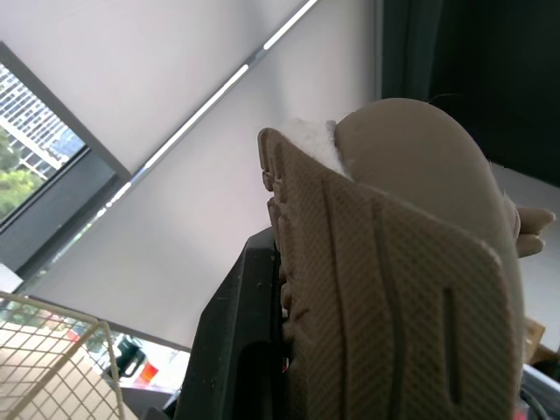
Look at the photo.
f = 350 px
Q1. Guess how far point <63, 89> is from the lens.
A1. The camera depth at point <63, 89> is 0.795 metres.

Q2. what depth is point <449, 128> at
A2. Point <449, 128> sits 0.074 metres from the camera.

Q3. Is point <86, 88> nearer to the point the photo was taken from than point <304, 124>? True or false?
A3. False.

